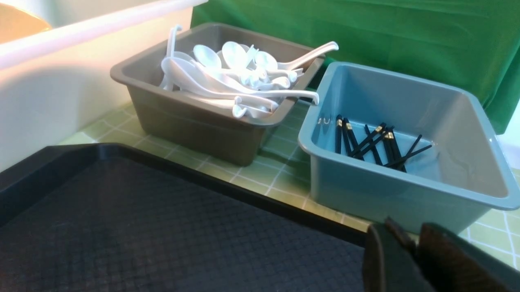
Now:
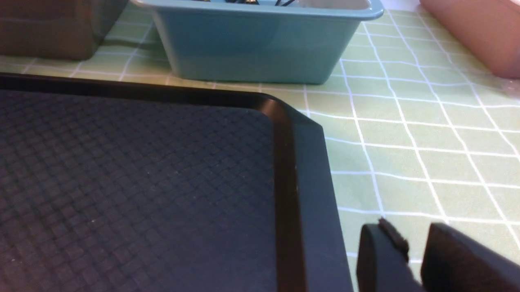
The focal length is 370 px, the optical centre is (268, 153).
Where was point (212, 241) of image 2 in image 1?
out of view
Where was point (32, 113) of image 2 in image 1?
[201, 207]
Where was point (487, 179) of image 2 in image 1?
out of view
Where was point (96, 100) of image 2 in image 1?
[248, 207]
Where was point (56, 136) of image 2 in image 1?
[215, 233]
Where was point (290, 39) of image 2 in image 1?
[423, 201]
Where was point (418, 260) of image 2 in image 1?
out of view
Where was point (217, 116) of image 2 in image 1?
[341, 250]
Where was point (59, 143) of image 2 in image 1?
[216, 240]
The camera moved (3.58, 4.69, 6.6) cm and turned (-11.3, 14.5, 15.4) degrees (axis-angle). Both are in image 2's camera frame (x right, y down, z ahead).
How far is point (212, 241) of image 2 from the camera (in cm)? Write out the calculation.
In image 1: out of view, so can't triangulate
Depth ≈ 23.5 cm
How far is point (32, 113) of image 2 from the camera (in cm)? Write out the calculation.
In image 1: (201, 207)
Lens distortion: small
Corrected for the turn = (201, 207) rotated by (11.3, -14.5, -15.4) degrees = (108, 165)
Shift in x = 108 - 32 = 76 px
Pixels from centre = 108 - 268 = -160 px
Depth = (focal length × move right - pixels from centre × move ahead) / shift = (370 × 3.58 - (-160) × 6.6) / 76 = (1324.6 - (-1056)) / 76 = 2380.6 / 76 = 31.3 cm
